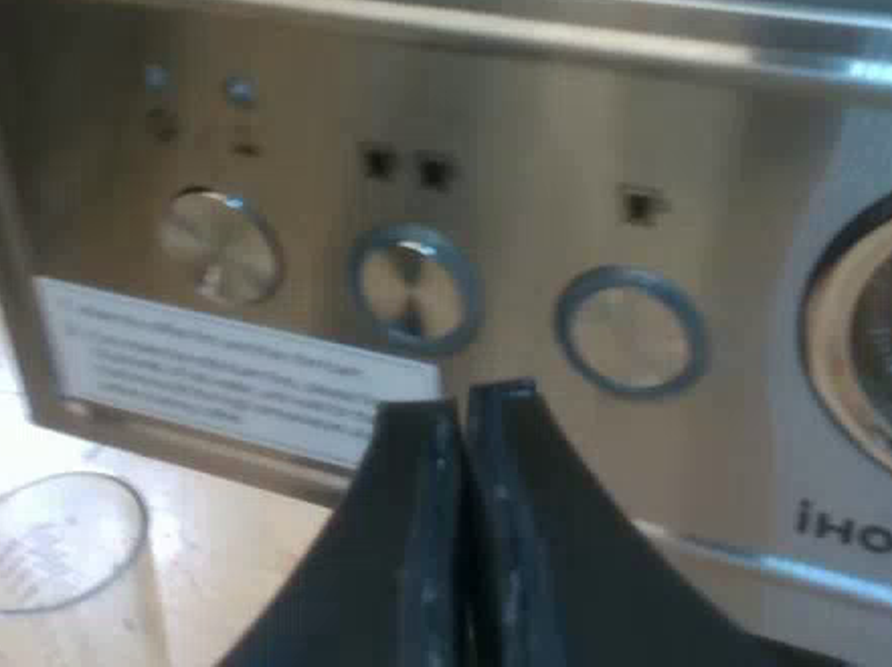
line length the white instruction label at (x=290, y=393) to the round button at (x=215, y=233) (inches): 1.1
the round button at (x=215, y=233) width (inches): 0.7
